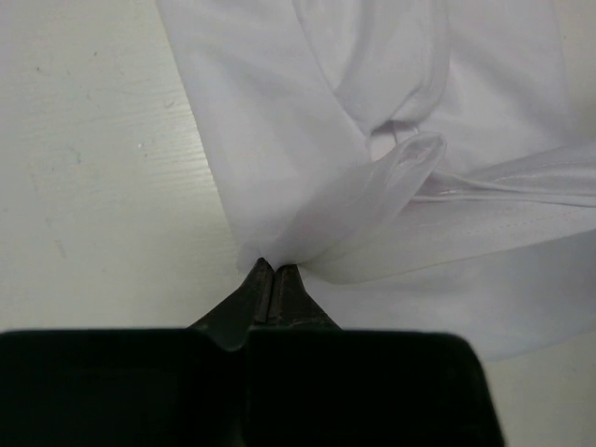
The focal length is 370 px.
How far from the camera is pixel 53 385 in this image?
31 millimetres

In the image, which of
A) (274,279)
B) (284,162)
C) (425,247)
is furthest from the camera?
(284,162)

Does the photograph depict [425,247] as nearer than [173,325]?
Yes

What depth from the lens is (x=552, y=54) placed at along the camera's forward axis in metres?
0.237

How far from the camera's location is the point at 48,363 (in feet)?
0.106

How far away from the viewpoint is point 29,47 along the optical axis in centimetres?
22.6

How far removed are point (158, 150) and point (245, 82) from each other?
70mm

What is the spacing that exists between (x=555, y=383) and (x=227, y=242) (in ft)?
0.839

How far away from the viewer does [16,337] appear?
34mm

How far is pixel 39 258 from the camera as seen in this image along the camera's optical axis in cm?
24.1

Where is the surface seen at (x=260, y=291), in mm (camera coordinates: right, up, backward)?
(-11, -19, -105)

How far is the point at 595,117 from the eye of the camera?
245 mm

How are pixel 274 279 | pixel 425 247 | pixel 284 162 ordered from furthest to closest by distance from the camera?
pixel 284 162
pixel 425 247
pixel 274 279

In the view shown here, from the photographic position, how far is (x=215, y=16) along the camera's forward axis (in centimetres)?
22.7

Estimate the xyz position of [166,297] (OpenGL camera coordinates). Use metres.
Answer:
(-0.089, -0.050, -0.247)

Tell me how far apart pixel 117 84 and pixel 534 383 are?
0.353m

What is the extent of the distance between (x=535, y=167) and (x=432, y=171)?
0.067 metres

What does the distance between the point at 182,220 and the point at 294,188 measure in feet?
0.253

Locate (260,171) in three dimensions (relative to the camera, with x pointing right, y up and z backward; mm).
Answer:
(-25, 34, -240)

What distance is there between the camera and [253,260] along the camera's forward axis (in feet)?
0.805

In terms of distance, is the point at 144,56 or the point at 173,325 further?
the point at 173,325

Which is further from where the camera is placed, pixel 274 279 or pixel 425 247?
pixel 425 247

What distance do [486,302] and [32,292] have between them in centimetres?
31.2
